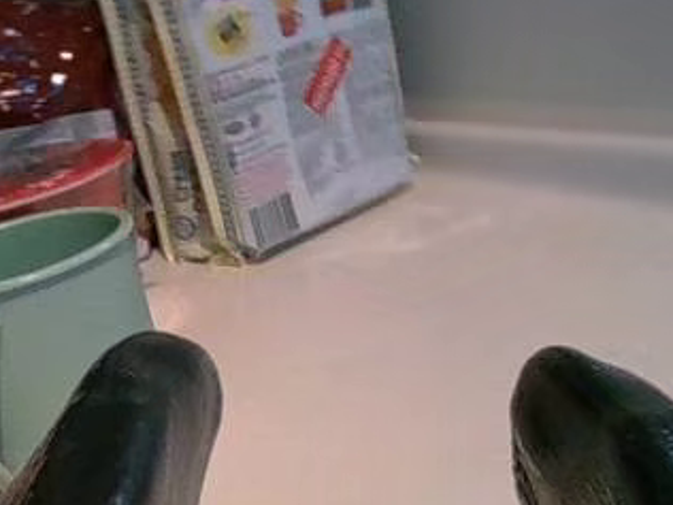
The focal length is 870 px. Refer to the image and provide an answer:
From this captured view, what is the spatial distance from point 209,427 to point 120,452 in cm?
3.1

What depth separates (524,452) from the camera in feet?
0.333

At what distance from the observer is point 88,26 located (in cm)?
49.9

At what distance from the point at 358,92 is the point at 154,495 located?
45.8cm

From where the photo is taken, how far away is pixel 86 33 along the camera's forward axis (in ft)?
1.627

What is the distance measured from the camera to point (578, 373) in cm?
9.1

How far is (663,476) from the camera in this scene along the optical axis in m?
0.070

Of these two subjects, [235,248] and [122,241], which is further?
[235,248]

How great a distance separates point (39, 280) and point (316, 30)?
0.259 m

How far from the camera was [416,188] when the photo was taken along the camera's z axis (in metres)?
0.556

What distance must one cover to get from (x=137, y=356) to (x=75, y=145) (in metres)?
0.412

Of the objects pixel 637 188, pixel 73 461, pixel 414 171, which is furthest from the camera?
pixel 414 171

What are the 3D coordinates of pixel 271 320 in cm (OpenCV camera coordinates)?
(-3.1, 3.3, 41.2)

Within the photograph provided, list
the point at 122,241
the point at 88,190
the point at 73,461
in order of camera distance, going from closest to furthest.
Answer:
1. the point at 73,461
2. the point at 122,241
3. the point at 88,190

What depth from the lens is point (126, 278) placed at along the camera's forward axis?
30.5cm

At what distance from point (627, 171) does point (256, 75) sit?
0.654ft

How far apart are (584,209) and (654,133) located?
5.1cm

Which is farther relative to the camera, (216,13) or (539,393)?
(216,13)

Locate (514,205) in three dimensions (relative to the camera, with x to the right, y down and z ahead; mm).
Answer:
(99, -26, 497)

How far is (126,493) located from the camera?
6.5 cm

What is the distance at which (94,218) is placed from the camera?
1.124ft

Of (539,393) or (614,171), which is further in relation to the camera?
(614,171)

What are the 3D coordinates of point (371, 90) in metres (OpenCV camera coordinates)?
(0.020, -0.094, 0.518)
